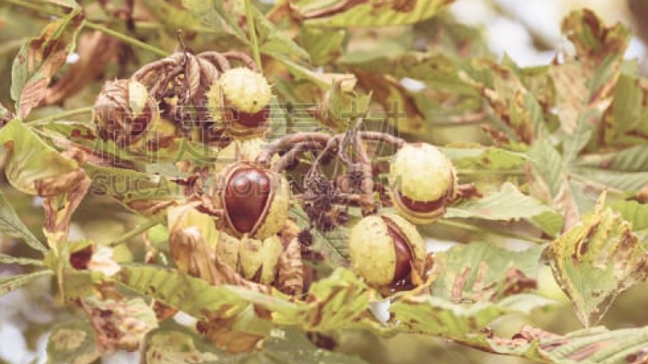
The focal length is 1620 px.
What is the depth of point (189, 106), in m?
1.03
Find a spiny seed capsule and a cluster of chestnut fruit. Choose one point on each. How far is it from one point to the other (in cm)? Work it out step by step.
Spiny seed capsule: pixel (422, 183), depth ≈ 96.6 cm
Cluster of chestnut fruit: pixel (263, 176), depth ≈ 94.3 cm
Offset across the image ≈ 9.5 cm
Depth offset = 96.6 − 94.3 = 2.3 cm
Distance = √(offset across the image² + depth offset²) = √(9.5² + 2.3²) = 9.8 cm
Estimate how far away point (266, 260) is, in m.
0.96
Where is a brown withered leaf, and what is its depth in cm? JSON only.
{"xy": [612, 362], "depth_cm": 91.7}
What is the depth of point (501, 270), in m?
1.06
